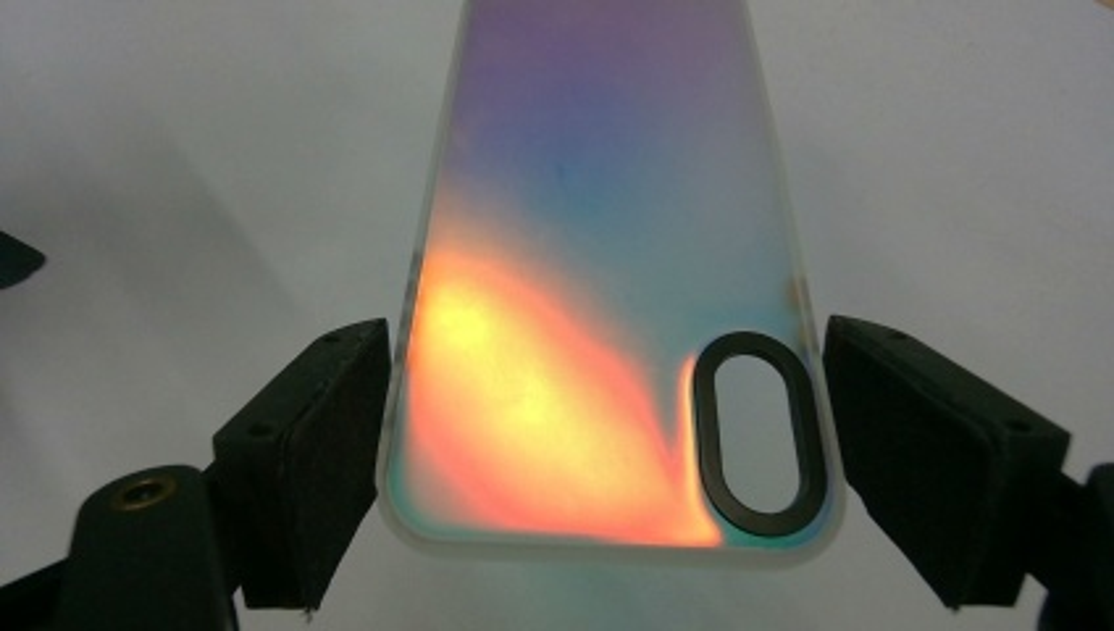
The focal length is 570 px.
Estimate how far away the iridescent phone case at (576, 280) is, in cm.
9.6
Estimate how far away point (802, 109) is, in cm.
23.9
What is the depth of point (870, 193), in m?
0.221
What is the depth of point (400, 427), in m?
0.085
